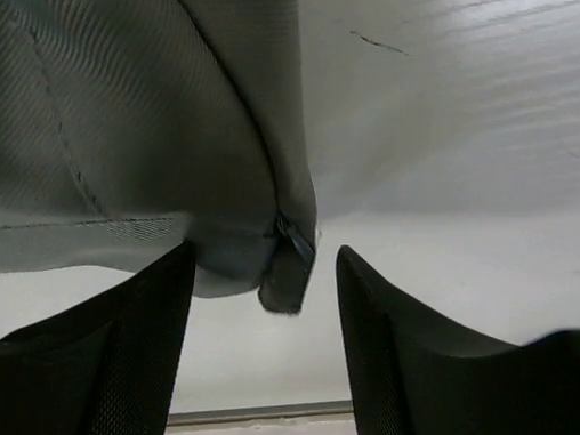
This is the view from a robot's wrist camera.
- est. distance the spot at pixel (127, 72) to the spot at pixel (360, 311) (centimeters): 8.5
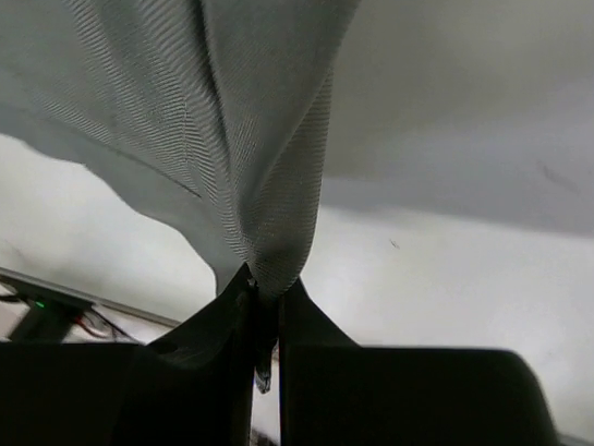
- est. distance the spot at pixel (65, 325) to the spot at pixel (521, 62) (centimeters): 58.8
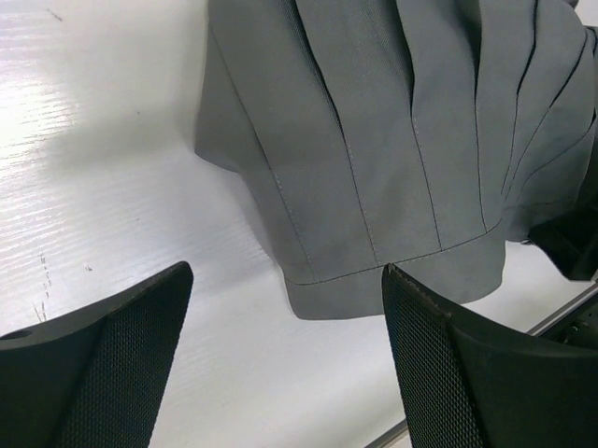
- est. distance the spot at pixel (371, 235) to the spot at pixel (109, 88) (centimeters): 17.9
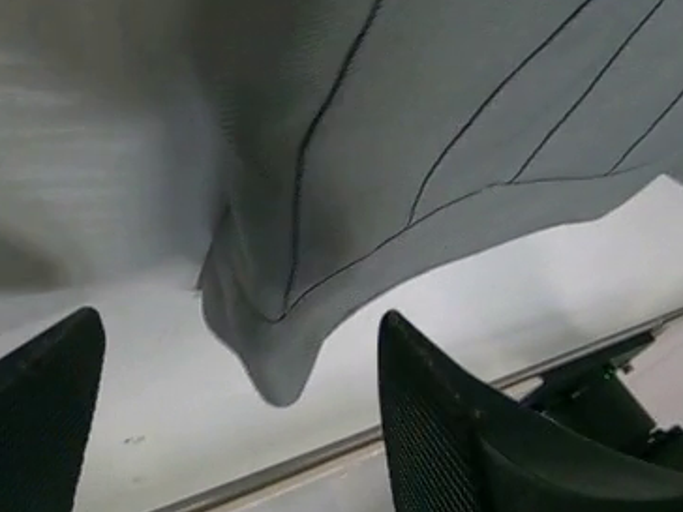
- est. distance the spot at pixel (32, 2) to the spot at pixel (340, 452) (centimeters): 32.9
